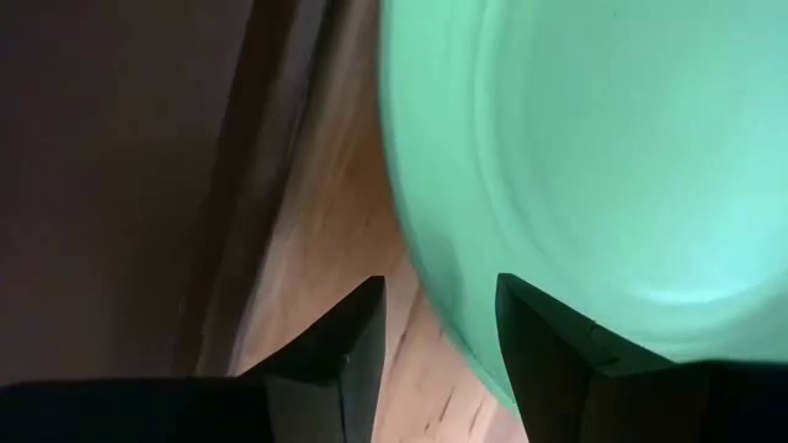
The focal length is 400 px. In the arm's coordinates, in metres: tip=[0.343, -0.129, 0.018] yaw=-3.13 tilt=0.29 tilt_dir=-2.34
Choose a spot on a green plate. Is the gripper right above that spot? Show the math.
Green plate: at (586, 115)
Spot straight below the gripper: (437, 287)
Offset right in the image ≈ 0.057 m
Offset up in the image ≈ 0.050 m
Image right, in the arm's axes = (cos(yaw), sin(yaw)) = (cos(-3.13), sin(-3.13)) = (-1.000, -0.012)
Image up, in the arm's axes = (-sin(yaw), cos(yaw)) = (0.012, -1.000)
Move = offset right × image right + offset up × image up = 0.057 × (-1.000, -0.012) + 0.050 × (0.012, -1.000) = (-0.056, -0.051) m
New position = tip + move = (0.343, -0.129) + (-0.056, -0.051) = (0.287, -0.180) m
Length of the move = √((-0.056)² + (-0.051)²) = 0.076 m
Lined up (within 0.02 m)? 0.076 ≥ 0.02, so no
